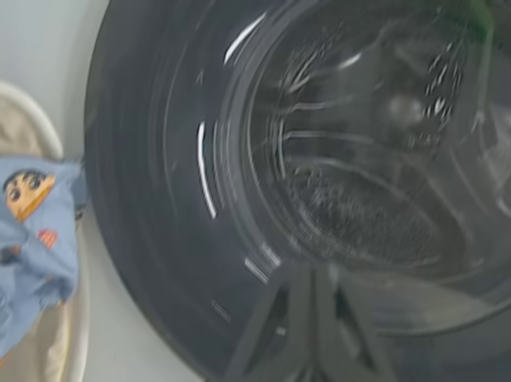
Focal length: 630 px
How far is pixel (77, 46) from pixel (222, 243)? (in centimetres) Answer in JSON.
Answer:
{"answer_cm": 21.5}
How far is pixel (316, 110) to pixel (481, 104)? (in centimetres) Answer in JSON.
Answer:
{"answer_cm": 14.4}
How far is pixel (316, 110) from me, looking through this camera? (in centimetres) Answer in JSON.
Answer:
{"answer_cm": 57.1}
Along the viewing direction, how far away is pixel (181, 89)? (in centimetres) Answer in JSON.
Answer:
{"answer_cm": 54.9}
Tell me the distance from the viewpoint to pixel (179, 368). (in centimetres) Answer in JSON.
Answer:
{"answer_cm": 62.8}
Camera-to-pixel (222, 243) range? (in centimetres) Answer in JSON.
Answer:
{"answer_cm": 57.9}
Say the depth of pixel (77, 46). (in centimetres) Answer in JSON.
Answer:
{"answer_cm": 58.8}
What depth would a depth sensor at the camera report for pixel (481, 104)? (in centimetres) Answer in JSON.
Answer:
{"answer_cm": 53.2}
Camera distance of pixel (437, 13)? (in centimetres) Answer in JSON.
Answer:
{"answer_cm": 52.8}
